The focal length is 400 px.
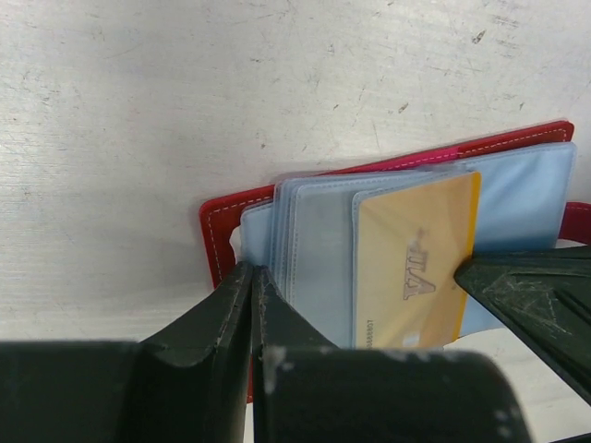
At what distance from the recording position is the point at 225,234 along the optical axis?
0.141 metres

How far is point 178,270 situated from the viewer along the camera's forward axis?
0.143 metres

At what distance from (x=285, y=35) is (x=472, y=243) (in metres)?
0.115

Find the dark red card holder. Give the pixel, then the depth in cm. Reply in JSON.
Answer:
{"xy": [220, 226], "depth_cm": 13.9}

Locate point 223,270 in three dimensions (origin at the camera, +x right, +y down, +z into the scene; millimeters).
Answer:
(-27, 19, 148)

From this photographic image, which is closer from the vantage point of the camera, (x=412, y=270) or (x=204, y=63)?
(x=204, y=63)

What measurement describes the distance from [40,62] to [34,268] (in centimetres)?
6.4

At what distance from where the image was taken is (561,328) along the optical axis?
0.537 feet

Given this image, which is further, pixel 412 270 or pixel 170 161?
pixel 412 270

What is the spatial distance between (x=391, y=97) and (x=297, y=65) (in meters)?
0.037

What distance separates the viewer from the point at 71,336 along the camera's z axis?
0.140 metres

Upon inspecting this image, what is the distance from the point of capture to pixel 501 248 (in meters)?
0.183

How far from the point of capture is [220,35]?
11.1 cm

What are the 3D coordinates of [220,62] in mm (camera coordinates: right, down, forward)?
(-22, -46, 114)

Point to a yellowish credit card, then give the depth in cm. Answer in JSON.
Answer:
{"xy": [411, 268], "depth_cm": 16.6}

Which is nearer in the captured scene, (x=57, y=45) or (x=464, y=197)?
(x=57, y=45)

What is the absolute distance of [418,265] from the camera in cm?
16.8

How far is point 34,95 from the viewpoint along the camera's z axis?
0.330 feet

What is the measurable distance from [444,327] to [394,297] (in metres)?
0.039
